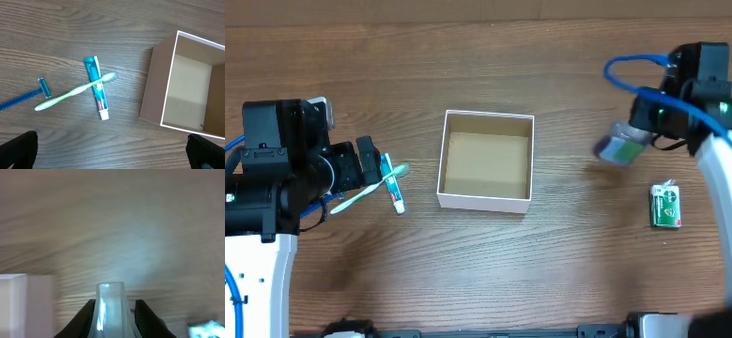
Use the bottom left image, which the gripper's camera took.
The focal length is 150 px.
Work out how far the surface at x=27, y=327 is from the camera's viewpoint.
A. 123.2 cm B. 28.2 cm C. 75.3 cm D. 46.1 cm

B

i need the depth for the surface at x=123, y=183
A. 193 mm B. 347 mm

B

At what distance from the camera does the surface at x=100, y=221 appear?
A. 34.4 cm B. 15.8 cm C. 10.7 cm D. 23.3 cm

A

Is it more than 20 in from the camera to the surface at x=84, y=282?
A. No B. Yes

A

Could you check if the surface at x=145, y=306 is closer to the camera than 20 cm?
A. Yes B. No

A

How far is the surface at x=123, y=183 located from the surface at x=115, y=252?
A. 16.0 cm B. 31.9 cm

A

